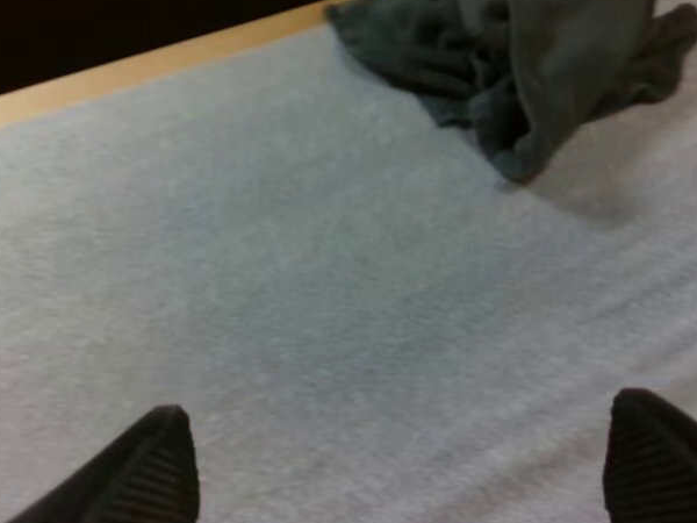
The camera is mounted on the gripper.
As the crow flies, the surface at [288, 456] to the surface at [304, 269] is 14.2 cm.
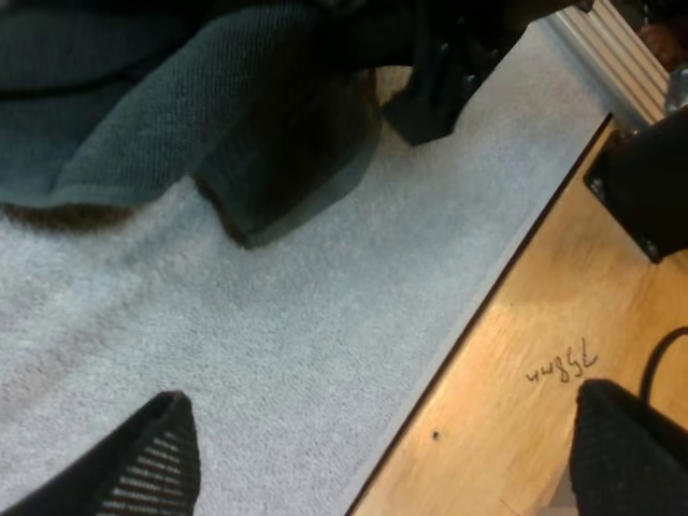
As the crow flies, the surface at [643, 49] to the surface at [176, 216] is 44.0 cm.
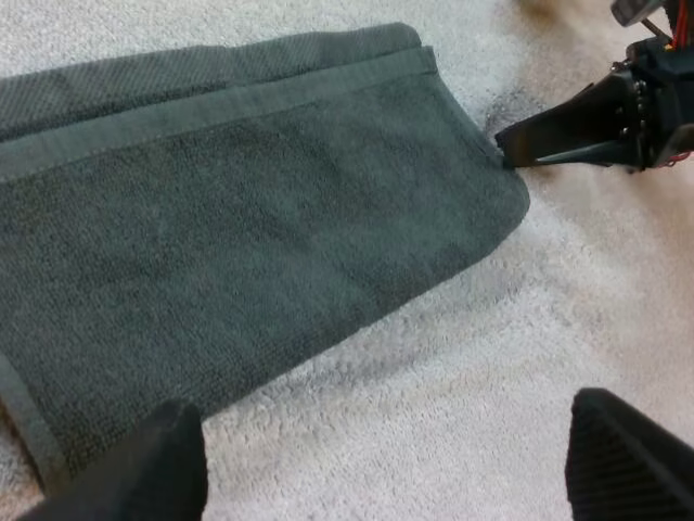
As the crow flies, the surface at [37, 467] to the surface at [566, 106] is 31.0 cm.
